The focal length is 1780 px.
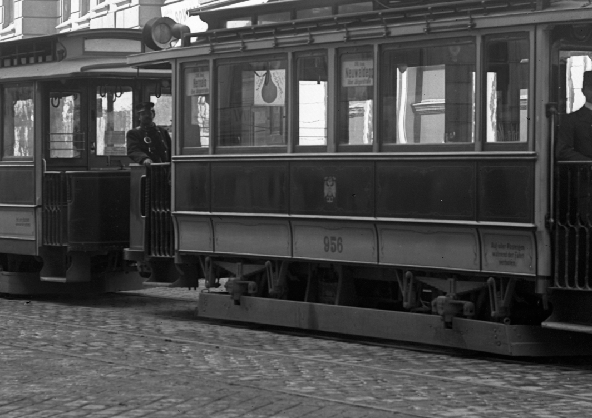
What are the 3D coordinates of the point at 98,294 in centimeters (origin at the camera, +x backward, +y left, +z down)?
(-2140, 235, 102)

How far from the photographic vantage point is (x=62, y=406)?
10.7 metres

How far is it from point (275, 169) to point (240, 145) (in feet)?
2.07

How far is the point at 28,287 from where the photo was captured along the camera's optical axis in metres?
20.4

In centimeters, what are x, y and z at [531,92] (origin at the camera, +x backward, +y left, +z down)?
(-1262, -167, -83)

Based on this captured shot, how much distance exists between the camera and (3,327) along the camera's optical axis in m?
16.4

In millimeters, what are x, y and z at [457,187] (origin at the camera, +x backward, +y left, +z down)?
(-13353, -1210, -160)

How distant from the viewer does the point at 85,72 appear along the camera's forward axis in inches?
747

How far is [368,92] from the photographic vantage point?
46.8ft

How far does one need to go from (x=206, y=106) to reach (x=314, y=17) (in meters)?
1.90

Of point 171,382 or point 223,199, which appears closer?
point 171,382

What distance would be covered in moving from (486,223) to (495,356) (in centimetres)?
115

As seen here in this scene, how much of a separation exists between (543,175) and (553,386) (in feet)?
5.37

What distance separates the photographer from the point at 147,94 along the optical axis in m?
19.3

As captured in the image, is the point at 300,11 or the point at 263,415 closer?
the point at 263,415

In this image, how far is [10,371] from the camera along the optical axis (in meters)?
12.6

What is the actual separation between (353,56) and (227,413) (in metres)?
4.76

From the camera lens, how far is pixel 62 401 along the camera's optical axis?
10903 millimetres

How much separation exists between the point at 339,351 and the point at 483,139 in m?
2.13

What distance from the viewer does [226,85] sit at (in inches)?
634

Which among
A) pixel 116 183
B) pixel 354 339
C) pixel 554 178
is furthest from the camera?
pixel 116 183

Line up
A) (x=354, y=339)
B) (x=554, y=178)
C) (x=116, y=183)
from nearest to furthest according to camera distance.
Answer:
(x=554, y=178) < (x=354, y=339) < (x=116, y=183)
